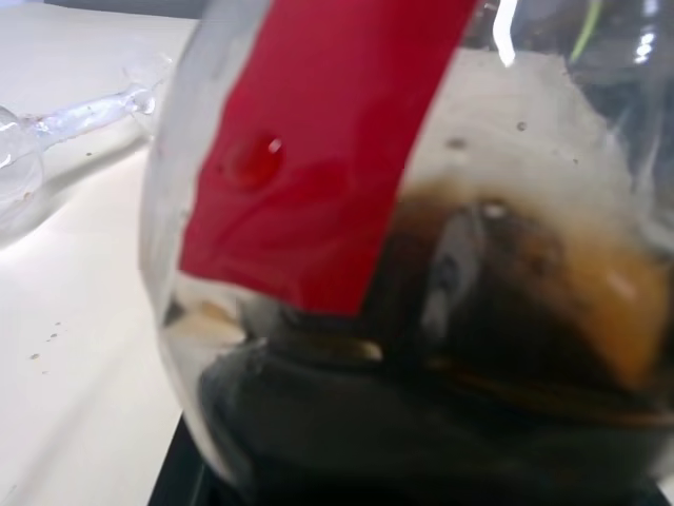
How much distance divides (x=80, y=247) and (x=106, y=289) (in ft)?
0.120

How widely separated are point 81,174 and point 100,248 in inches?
2.98

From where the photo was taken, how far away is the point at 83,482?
11.9 cm

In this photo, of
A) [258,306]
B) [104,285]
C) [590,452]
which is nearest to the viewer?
[590,452]

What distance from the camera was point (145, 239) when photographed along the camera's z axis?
15.9cm

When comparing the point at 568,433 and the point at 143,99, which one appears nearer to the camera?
the point at 568,433

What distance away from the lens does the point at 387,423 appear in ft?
0.284

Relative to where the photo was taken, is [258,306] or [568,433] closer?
[568,433]

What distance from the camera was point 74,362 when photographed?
149 mm

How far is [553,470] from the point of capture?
0.086m

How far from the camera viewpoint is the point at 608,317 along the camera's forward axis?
0.465ft

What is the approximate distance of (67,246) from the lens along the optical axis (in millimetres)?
198

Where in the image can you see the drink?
(442, 412)

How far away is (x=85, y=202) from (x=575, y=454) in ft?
0.798

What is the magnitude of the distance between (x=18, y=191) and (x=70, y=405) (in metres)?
0.129

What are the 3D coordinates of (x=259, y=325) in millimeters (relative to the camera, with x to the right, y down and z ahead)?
(-22, 20, 120)

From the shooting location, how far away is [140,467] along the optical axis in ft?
0.402

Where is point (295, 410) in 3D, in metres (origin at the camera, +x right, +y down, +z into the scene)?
(-0.009, 0.033, 0.088)
